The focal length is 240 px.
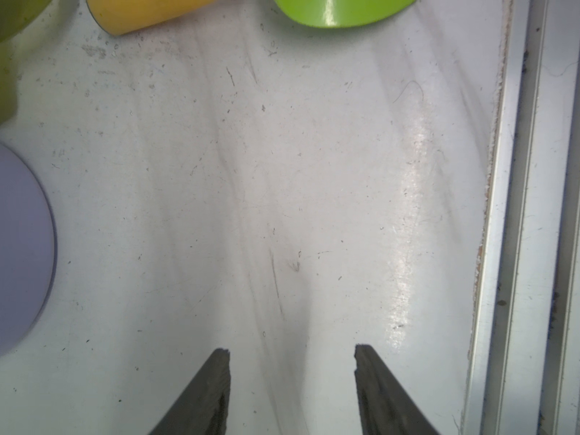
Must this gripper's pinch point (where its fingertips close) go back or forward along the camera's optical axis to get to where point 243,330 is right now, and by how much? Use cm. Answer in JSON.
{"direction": "forward", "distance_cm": 6.0}

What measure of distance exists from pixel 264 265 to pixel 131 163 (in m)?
0.11

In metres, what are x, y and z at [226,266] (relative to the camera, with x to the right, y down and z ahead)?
(-0.041, 0.030, 0.157)

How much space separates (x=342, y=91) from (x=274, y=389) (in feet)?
0.59

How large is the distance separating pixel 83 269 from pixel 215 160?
116 mm

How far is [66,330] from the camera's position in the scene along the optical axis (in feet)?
0.53

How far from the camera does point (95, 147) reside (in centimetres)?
16.4

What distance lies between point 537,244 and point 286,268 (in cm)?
14.8

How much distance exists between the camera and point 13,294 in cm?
13.9

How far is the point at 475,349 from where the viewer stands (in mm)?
148

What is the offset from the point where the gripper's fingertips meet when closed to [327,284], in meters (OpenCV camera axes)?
(0.026, -0.012, 0.058)

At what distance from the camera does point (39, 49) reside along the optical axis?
0.17 metres

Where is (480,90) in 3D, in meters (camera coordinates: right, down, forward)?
(0.114, -0.072, 0.151)

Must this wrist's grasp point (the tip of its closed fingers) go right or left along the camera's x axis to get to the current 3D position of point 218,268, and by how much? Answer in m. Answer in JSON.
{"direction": "left", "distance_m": 0.043}

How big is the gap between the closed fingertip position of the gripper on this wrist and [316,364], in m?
0.07

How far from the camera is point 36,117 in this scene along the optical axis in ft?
0.55

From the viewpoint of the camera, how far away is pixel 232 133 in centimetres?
15.8

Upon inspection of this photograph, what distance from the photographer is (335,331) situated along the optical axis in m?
0.15

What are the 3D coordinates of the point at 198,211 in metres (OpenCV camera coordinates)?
(-0.060, -0.004, 0.159)

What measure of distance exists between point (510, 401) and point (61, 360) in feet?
0.94

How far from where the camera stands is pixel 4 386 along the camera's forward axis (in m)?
0.16

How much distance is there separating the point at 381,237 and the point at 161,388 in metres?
0.17
